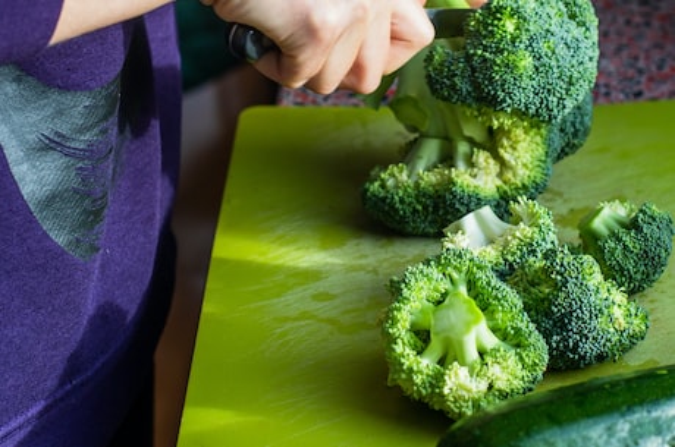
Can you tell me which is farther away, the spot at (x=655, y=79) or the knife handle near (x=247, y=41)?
The spot at (x=655, y=79)
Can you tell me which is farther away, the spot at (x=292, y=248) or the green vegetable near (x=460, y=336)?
The spot at (x=292, y=248)
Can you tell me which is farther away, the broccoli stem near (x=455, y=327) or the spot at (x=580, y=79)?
The spot at (x=580, y=79)
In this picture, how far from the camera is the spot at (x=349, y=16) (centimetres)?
90.1 cm
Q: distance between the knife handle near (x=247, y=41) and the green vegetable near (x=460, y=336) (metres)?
0.191 m
